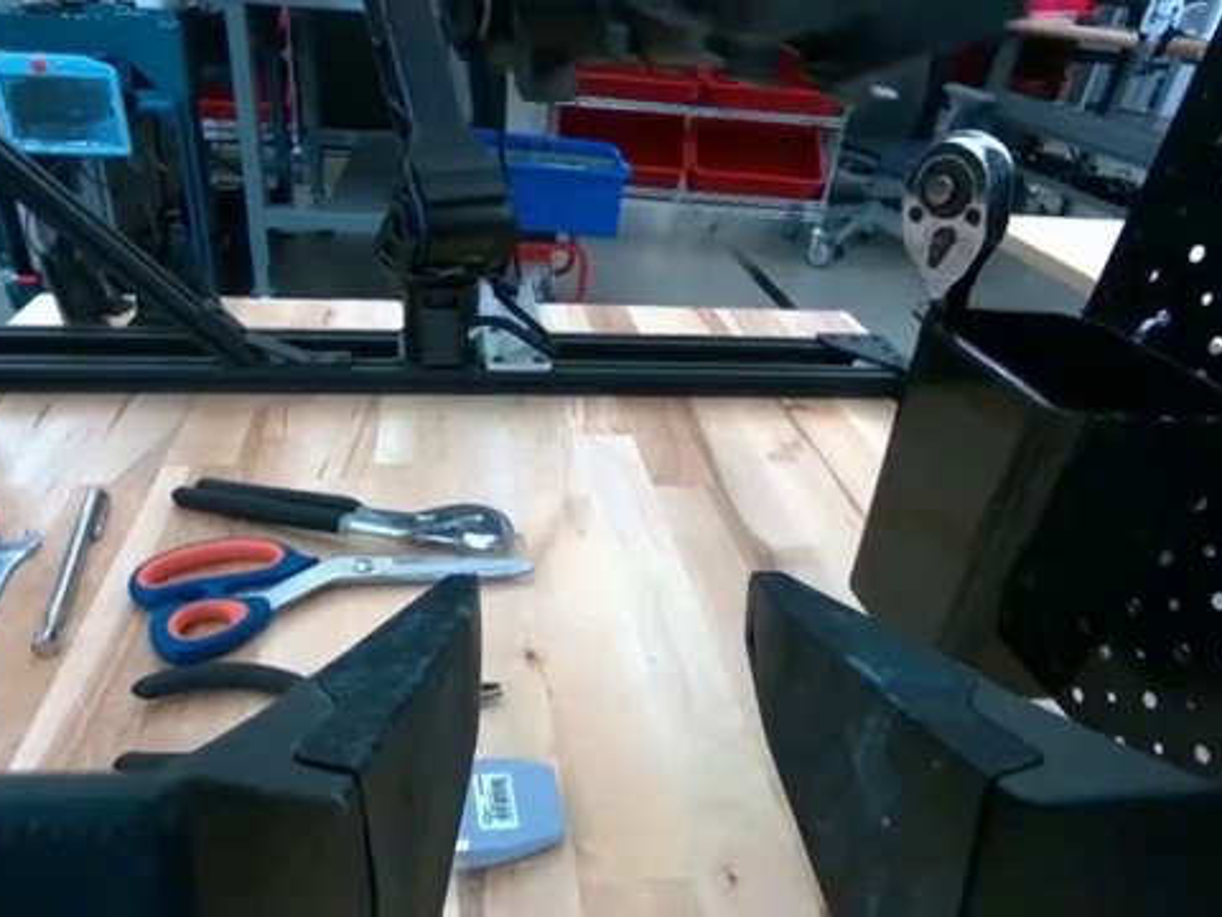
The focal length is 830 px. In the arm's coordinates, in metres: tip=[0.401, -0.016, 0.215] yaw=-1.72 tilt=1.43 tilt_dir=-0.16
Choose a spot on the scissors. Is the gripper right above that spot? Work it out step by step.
Scissors: at (271, 574)
Going straight down, the gripper lands: below the image
Gap right in the image ≈ -0.139 m
Gap up in the image ≈ 0.252 m
Image right, in the arm's axes = (cos(yaw), sin(yaw)) = (cos(-1.72), sin(-1.72)) = (-0.149, -0.989)
Image up, in the arm's axes = (-sin(yaw), cos(yaw)) = (0.989, -0.149)
Move = gap right × image right + gap up × image up = -0.139 × (-0.149, -0.989) + 0.252 × (0.989, -0.149) = (0.270, 0.100) m
New position = tip + move = (0.401, -0.016) + (0.270, 0.100) = (0.671, 0.084) m
Length of the move = √(0.270² + 0.100²) = 0.288 m
Lined up (within 0.02 m)? 0.288 ≥ 0.02, so no
